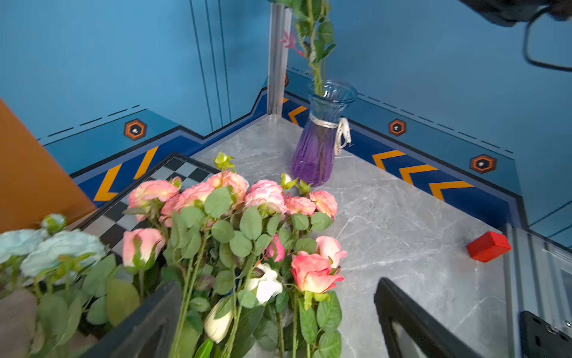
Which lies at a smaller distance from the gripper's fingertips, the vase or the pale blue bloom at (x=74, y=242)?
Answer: the pale blue bloom
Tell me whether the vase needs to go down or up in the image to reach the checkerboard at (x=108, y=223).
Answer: down
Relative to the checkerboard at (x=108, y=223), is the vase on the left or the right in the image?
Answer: right
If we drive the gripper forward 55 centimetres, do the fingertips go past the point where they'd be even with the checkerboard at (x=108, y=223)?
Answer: yes
